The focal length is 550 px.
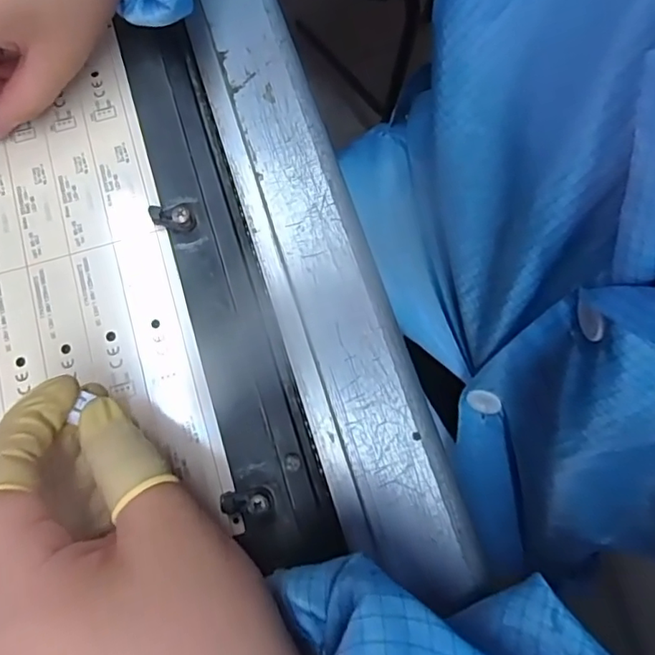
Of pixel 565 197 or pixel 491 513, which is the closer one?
pixel 565 197

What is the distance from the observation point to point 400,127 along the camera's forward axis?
0.47 meters

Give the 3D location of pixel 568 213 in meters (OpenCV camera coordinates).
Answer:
(0.103, -0.054, 0.262)

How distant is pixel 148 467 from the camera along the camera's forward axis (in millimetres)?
165

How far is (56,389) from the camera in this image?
17.8cm

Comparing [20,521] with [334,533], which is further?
[334,533]

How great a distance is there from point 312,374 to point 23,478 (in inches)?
4.65

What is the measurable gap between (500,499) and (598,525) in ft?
0.34

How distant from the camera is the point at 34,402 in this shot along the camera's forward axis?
17.0 cm

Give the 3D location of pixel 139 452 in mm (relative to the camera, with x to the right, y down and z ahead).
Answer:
(-58, 37, 168)

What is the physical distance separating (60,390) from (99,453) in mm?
28

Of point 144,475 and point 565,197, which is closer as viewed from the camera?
point 144,475

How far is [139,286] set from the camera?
23.7 cm

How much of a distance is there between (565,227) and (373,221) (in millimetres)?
193

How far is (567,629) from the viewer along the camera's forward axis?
0.652 feet

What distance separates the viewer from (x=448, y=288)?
1.281 ft

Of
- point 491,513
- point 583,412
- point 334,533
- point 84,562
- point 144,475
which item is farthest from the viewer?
point 491,513

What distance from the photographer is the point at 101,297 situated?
23.3 centimetres

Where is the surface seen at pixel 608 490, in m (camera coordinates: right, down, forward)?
(0.129, 0.072, 0.315)

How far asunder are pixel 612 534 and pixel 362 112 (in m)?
0.79

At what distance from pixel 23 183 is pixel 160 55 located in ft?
0.30

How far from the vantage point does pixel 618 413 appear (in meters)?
0.26

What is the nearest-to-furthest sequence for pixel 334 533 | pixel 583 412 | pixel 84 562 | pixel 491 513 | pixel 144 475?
pixel 84 562 → pixel 144 475 → pixel 334 533 → pixel 583 412 → pixel 491 513
